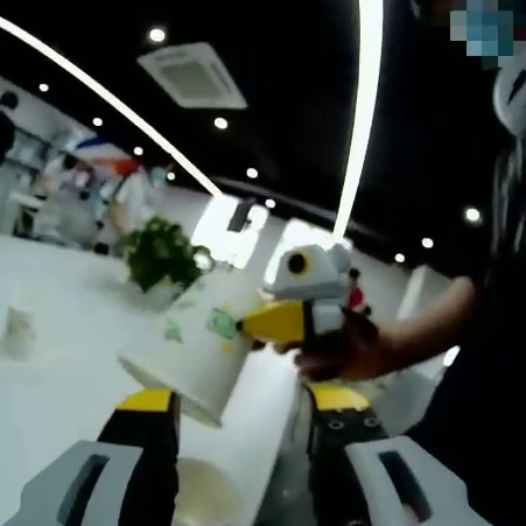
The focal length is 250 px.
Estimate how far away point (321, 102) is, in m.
2.04
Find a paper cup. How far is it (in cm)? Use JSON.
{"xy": [193, 350], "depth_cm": 12.3}
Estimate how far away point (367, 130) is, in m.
1.75
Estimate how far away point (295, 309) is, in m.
0.16
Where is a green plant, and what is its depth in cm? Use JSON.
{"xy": [161, 252], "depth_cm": 75.2}
